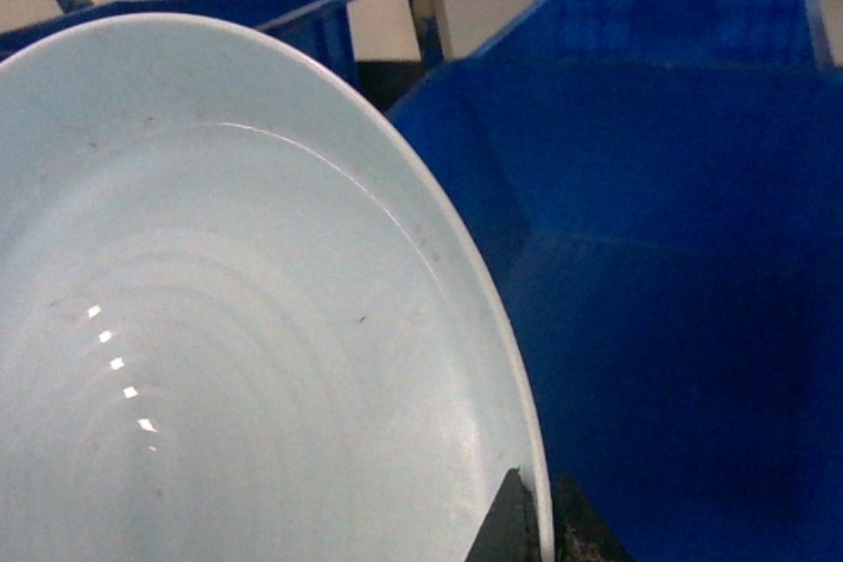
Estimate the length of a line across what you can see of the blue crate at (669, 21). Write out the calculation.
Real span: about 32.6 cm
Endpoints: (518, 18), (822, 25)
Span in pixels = sqrt((822 - 518)^2 + (25 - 18)^2) = 304 px
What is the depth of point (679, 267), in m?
0.58
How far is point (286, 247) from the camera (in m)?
0.12
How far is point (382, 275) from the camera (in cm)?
11.5
